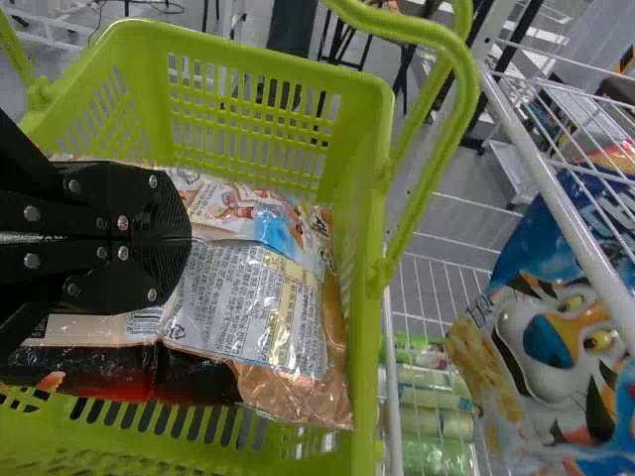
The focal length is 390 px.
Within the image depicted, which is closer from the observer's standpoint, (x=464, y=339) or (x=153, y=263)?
(x=153, y=263)

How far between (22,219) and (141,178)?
0.047 m

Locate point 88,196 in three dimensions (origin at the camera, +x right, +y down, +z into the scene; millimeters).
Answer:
(-71, -12, 119)

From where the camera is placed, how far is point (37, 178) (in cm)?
10.4

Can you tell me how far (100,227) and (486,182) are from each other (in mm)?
2304

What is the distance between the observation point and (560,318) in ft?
1.187

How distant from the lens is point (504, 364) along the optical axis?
15.50 inches

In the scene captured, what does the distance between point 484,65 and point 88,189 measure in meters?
0.371

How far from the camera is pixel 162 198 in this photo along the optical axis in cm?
15.2

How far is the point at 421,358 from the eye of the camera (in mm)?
698

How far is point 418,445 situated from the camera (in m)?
0.605

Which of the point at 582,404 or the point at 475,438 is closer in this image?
the point at 582,404

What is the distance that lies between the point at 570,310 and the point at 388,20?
0.321 m

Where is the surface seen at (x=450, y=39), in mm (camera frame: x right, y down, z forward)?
(60, -91, 179)

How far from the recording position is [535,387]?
361mm

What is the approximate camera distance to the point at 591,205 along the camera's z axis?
1.186ft

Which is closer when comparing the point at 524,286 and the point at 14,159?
the point at 14,159
